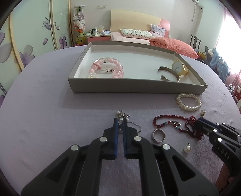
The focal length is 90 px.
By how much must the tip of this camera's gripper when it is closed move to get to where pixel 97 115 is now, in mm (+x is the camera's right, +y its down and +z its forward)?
(-34, -9, 5)

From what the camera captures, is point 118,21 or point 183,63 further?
point 118,21

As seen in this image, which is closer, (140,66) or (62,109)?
(62,109)

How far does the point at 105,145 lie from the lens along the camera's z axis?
0.071 m

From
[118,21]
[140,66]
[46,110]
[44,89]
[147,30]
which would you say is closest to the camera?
[46,110]

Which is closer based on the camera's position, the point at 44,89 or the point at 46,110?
the point at 46,110

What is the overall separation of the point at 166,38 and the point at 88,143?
155.5cm

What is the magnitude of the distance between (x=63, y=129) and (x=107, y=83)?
0.327 feet

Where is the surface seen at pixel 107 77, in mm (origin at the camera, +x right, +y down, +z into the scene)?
(-26, -45, 188)

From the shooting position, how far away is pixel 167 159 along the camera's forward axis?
4.8 centimetres

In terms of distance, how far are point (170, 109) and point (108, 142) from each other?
0.133 m

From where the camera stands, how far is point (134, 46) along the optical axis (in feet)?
0.933

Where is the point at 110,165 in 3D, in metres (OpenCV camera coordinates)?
(-0.012, 0.082, 0.092)

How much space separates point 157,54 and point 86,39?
1793 millimetres

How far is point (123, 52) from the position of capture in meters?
0.281

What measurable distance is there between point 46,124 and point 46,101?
0.053 metres

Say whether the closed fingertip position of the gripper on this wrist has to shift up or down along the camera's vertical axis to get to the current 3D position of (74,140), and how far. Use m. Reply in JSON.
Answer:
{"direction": "down", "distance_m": 0.023}

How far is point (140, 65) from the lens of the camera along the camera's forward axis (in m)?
0.237

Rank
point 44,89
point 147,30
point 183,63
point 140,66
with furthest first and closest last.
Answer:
point 147,30
point 183,63
point 140,66
point 44,89

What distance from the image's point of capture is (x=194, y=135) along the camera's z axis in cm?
11.9

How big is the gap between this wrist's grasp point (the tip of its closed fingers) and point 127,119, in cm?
1.2

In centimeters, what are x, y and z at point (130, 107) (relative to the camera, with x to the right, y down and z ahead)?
(1.6, 1.5, 14.9)

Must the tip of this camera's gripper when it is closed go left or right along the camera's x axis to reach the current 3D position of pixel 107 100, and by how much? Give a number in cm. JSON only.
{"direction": "left", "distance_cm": 2.0}

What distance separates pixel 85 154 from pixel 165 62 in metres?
0.329

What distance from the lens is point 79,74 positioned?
0.592ft

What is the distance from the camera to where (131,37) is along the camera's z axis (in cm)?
144.9

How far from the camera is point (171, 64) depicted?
0.272 meters
